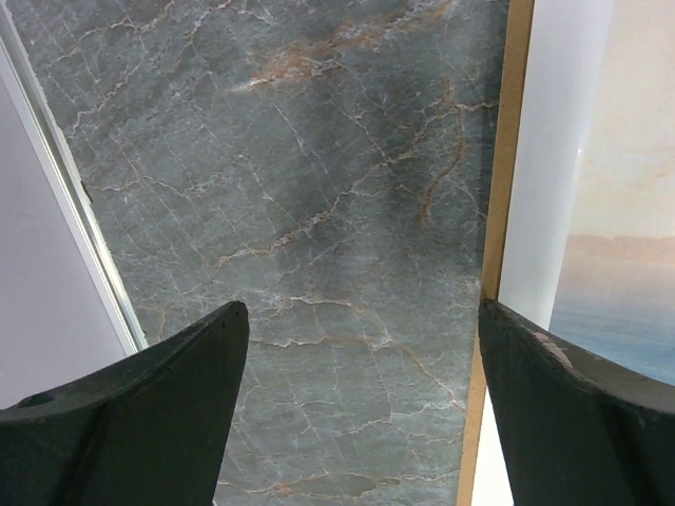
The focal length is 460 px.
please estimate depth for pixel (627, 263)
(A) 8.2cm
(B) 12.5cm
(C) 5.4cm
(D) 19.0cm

(B)

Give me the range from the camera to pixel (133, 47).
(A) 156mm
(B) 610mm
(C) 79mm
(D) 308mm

(A)

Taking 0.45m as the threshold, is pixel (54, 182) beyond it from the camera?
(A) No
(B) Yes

(A)

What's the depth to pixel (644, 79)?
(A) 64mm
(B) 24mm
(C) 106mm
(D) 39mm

(C)

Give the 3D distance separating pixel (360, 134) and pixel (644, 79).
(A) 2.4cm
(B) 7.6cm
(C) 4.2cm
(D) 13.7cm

(B)

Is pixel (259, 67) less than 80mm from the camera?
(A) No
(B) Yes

(A)

